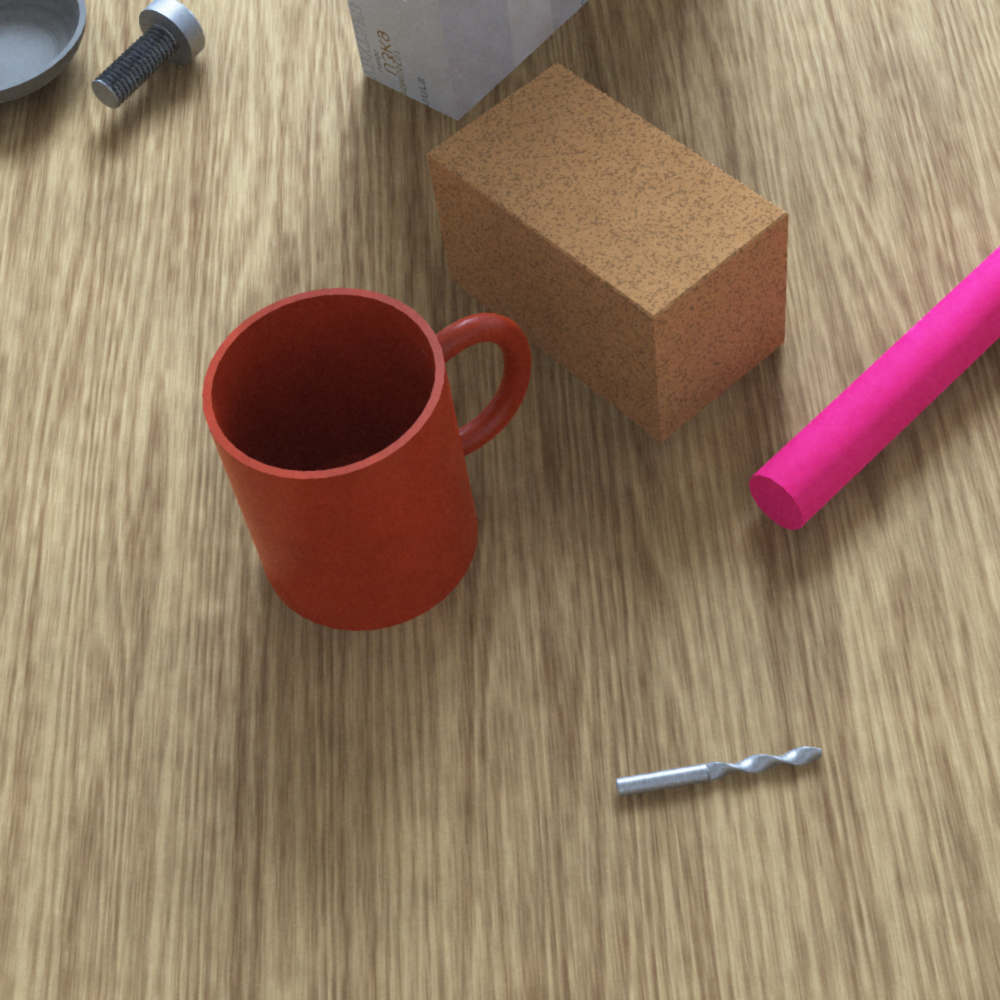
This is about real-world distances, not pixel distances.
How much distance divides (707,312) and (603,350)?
0.144 ft

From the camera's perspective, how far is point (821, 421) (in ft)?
2.10

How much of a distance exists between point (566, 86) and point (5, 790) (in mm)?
331

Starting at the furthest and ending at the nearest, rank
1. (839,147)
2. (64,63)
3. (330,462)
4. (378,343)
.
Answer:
(64,63), (839,147), (330,462), (378,343)

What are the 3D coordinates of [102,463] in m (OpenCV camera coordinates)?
(-0.154, -0.014, 0.695)

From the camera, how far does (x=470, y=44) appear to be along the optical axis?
2.508 ft

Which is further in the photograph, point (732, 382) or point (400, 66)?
point (400, 66)

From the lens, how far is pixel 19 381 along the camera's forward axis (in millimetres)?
725

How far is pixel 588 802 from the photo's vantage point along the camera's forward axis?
0.59 meters

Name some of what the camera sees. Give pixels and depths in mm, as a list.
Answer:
- mug (342, 411): 659 mm
- bolt (151, 50): 804 mm

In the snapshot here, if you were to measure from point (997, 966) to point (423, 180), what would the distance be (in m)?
0.40

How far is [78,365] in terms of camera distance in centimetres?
72.6

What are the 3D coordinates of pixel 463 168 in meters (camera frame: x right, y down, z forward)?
(-0.014, -0.123, 0.666)

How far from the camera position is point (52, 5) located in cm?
84.6

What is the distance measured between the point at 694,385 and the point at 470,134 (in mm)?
127

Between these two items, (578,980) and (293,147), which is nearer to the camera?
(578,980)

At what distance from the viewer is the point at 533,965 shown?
559 mm

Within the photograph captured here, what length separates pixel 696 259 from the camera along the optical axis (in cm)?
62.7
